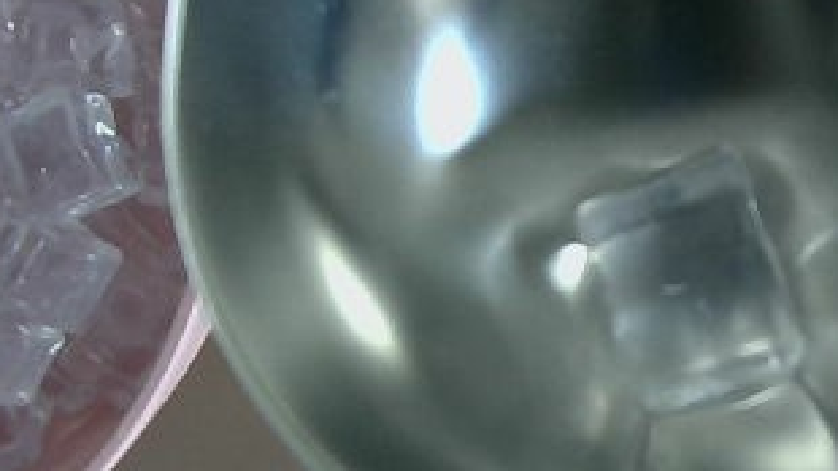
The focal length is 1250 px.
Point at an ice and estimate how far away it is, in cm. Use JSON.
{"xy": [690, 282], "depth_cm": 13.5}
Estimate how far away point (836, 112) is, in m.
0.14
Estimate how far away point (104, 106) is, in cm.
27.3
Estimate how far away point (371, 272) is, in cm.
12.9
